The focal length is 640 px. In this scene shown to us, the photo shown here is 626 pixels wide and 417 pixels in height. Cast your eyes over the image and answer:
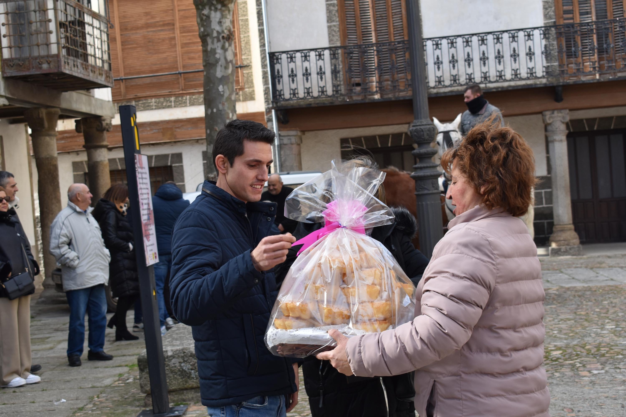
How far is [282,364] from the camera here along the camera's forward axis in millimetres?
2260

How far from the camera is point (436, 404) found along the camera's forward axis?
1.92 m

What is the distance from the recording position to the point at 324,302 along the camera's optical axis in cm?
213

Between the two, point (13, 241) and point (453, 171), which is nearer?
point (453, 171)

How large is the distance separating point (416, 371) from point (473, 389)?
0.22 metres

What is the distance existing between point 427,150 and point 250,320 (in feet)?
10.4

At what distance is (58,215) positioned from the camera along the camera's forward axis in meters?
6.50

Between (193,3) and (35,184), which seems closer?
(193,3)

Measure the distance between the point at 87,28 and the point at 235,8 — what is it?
17.3 ft

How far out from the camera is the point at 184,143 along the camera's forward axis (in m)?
15.8

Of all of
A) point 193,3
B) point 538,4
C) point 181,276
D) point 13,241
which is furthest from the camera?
point 538,4

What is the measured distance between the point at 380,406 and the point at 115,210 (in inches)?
210

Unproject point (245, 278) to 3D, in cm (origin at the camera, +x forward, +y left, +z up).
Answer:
(192, 20, -21)

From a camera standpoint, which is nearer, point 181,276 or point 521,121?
point 181,276

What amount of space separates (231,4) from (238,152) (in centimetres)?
632

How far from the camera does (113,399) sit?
503 cm

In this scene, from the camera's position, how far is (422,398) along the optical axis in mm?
1955

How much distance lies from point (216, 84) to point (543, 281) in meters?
5.74

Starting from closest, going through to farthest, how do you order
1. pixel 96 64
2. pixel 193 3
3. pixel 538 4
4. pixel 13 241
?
pixel 13 241, pixel 193 3, pixel 96 64, pixel 538 4

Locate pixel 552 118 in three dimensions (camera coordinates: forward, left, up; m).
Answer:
(13.84, -5.21, 1.95)

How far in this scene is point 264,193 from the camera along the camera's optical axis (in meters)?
8.41

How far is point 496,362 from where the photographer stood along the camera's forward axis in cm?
186

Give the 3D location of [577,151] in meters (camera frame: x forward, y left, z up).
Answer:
(15.12, -6.29, 1.37)
